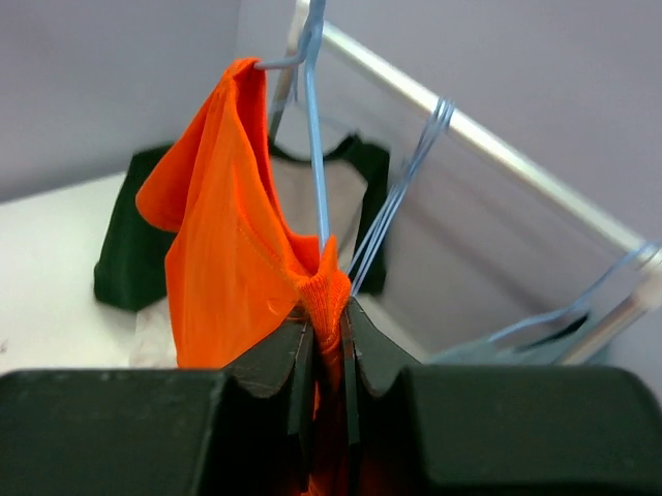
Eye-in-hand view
Q: What's the distance to the point at 58,176 from the camera position? I need it in millimetres. No need to be exact.
A: 811
Q: Which is closer: the point at 205,72, the point at 272,367?
A: point at 272,367
Q: At what distance from the camera does the point at 82,34 appear? I need it in millimetres. No need to be exact.
A: 667
Q: How far from the camera would you say the point at 65,317 is? I need it in millimetres. No need to be exact.
A: 628
